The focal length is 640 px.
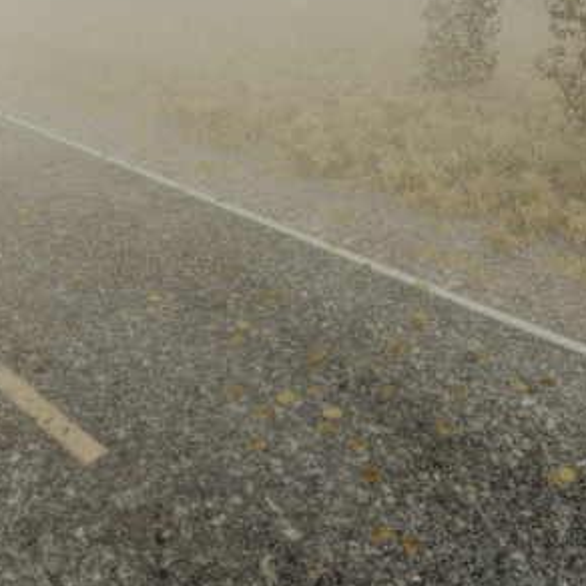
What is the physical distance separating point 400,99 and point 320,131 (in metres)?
2.40

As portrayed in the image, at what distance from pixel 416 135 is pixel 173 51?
822 centimetres

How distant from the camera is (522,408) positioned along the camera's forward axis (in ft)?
17.7

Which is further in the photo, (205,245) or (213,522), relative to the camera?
(205,245)

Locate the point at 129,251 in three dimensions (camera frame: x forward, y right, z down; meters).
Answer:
(7.44, -1.88, -0.51)

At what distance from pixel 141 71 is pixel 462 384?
11004 millimetres

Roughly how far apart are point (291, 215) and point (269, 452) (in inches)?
165

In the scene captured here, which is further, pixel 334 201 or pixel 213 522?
pixel 334 201

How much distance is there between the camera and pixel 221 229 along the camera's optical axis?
26.0ft

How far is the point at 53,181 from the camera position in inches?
358

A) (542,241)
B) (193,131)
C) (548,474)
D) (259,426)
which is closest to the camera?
(548,474)

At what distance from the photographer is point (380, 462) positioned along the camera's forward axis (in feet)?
16.1

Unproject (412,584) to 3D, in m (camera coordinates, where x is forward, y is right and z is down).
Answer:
(4.17, 0.72, 1.71)

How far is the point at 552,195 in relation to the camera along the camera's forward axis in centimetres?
851

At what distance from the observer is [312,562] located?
4.29 m

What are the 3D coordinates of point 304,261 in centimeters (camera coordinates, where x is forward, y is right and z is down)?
(731, 13, -39)

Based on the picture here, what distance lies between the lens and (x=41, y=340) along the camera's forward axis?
6.10 meters

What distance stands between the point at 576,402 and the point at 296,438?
235 centimetres

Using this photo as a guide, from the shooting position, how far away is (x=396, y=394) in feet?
18.1

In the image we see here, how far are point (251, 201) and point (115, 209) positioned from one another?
1845mm

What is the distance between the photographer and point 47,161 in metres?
9.73

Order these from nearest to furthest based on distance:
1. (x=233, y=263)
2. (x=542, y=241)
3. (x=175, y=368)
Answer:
(x=175, y=368)
(x=233, y=263)
(x=542, y=241)

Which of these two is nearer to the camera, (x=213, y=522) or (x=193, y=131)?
(x=213, y=522)
